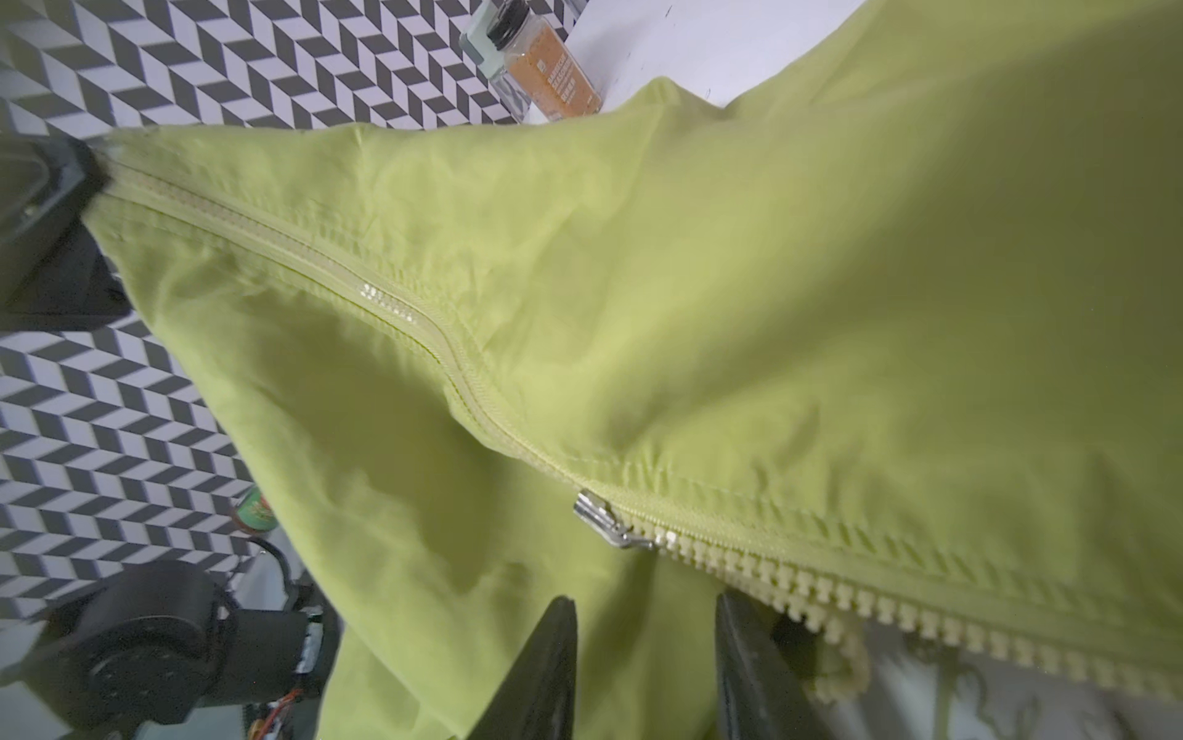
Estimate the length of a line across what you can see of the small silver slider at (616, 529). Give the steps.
Real size ≈ 1.7 cm
Edge pixels: (577, 498), (638, 547)
Size in the image = √((638 − 577)² + (547 − 498)²) = 78 px
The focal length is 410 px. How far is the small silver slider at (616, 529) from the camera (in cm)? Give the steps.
Depth = focal length × real size ÷ size in the image = 410 × 1.7 ÷ 78 = 8.9 cm
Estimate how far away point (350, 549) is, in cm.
12.2
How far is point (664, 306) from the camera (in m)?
0.083
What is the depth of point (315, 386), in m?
0.144
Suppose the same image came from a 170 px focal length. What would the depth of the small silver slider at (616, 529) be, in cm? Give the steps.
Depth = focal length × real size ÷ size in the image = 170 × 1.7 ÷ 78 = 3.7 cm
